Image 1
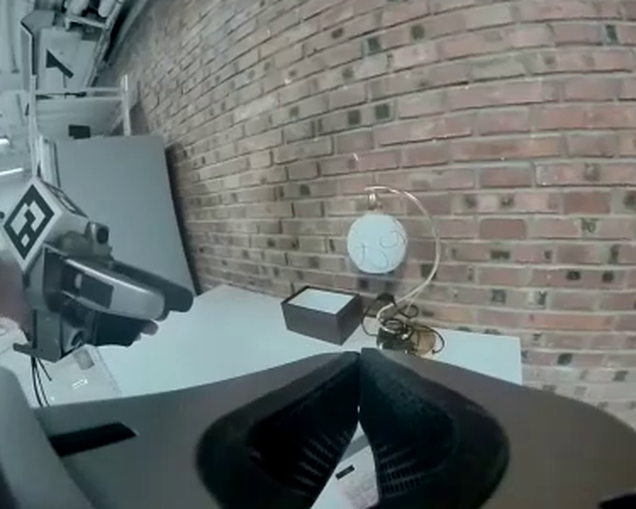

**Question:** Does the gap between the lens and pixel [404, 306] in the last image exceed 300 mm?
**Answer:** yes

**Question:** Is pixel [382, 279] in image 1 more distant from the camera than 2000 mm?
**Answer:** no

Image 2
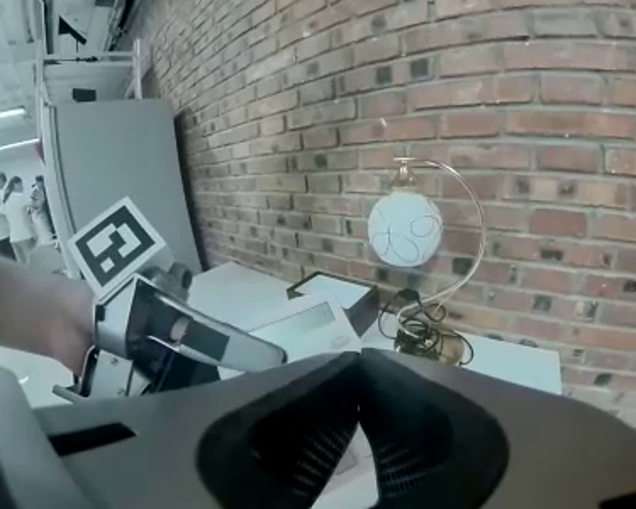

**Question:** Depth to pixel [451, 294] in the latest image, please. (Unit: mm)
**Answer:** 526 mm

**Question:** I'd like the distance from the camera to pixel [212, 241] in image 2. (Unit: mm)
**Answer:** 1231 mm

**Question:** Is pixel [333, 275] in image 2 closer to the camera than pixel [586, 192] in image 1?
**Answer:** no

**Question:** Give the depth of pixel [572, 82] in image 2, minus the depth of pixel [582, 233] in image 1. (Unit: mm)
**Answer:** -135 mm

